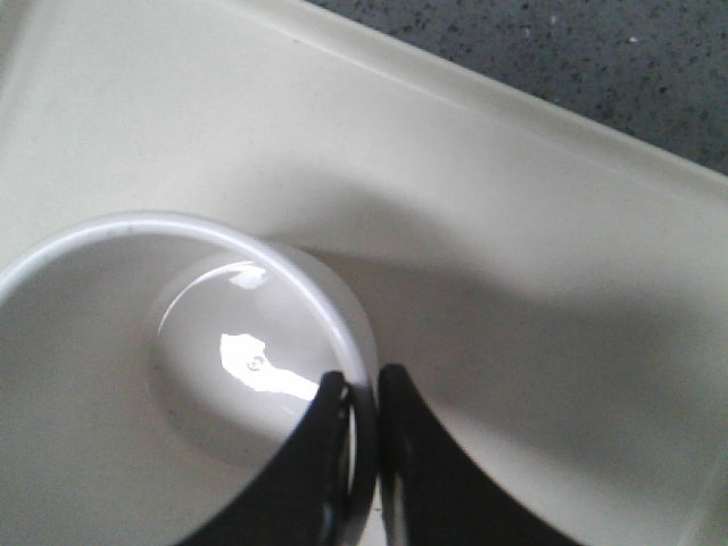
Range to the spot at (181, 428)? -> Its depth is about 18.6 cm.
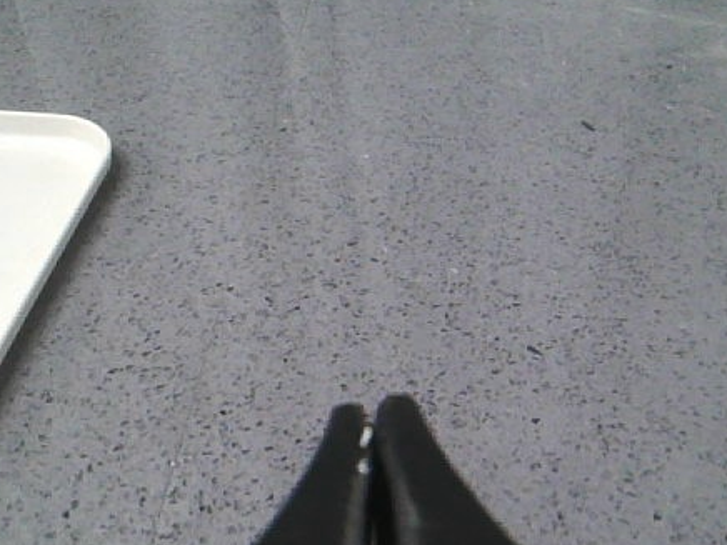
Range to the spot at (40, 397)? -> Its depth is about 28.6 cm.
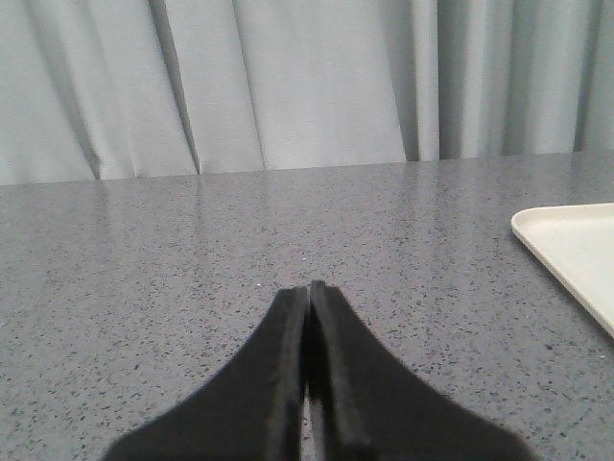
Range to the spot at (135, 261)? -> Its depth is about 39.1 cm.
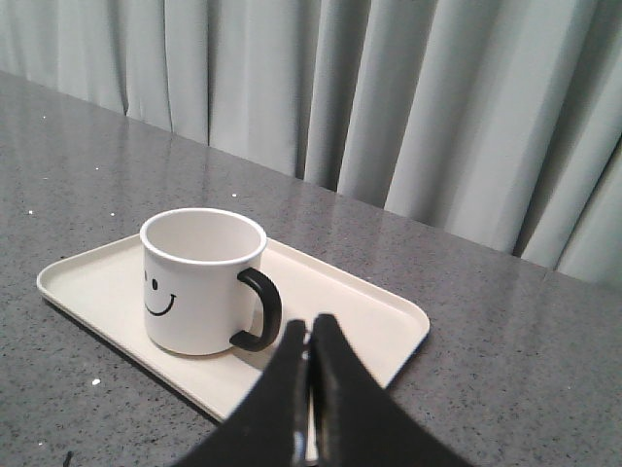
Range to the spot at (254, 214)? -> Its depth is about 62.1 cm.
